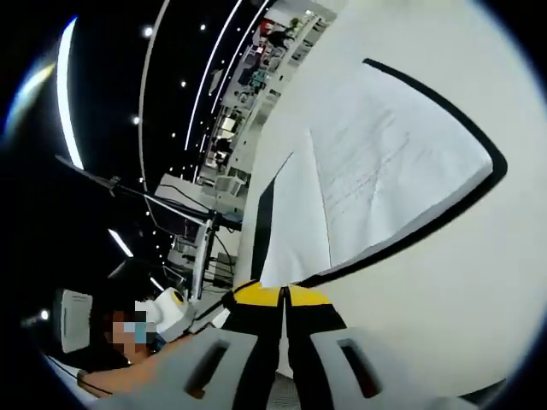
Can you tell me which is farther away, the spot at pixel (226, 303) or the spot at pixel (301, 153)?
The spot at pixel (301, 153)

Estimate the distance from the camera to the spot at pixel (238, 188). In mm, please.
About 3276 millimetres

Quick check: how far is the spot at pixel (238, 188) from the spot at pixel (301, 153), in mm?
About 3036 millimetres

Give me the range from the camera to the spot at pixel (250, 278). In mm, please.
About 431 millimetres

I want to know how far the spot at pixel (256, 61) is from the camera. In mm, please.
About 3630 millimetres

What's the camera depth reading for the spot at pixel (256, 212), in mm?
About 568 millimetres

Can you tell how far the spot at pixel (332, 223) is from the camera, in mm?
About 210 millimetres

what is distance between the spot at pixel (332, 223) and the spot at pixel (226, 303)
In mm, please.
About 195 millimetres

